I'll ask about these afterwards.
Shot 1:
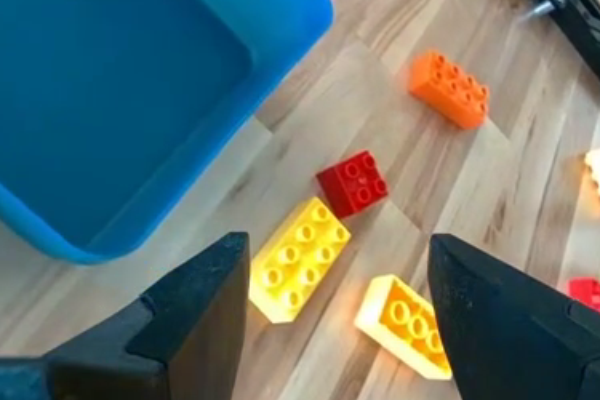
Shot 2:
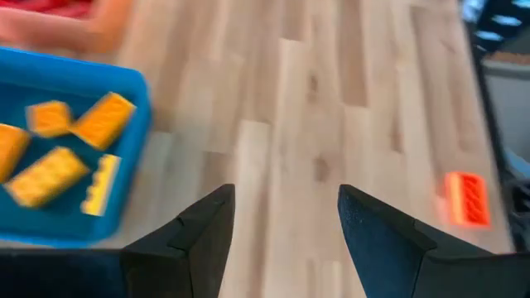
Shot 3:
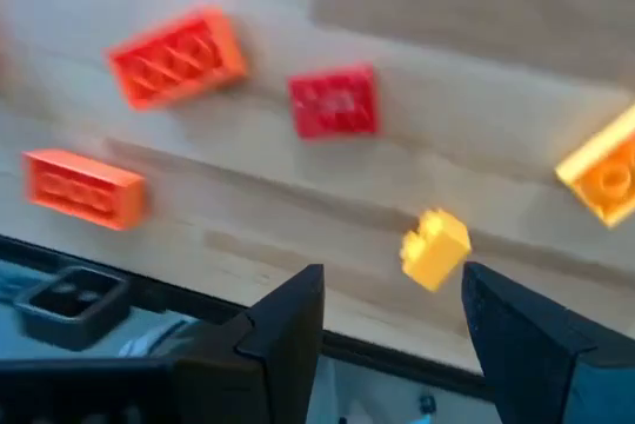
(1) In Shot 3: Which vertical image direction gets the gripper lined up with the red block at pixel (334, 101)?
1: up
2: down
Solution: 1
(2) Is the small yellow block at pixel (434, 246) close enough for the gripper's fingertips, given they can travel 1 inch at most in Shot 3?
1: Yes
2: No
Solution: 2
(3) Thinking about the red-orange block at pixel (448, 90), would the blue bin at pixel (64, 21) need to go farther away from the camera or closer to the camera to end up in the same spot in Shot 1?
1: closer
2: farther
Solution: 2
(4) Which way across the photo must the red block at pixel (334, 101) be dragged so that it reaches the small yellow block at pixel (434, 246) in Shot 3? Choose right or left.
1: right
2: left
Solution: 1
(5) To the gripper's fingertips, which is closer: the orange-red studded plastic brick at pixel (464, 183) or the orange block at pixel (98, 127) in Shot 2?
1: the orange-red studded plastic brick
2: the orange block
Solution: 2
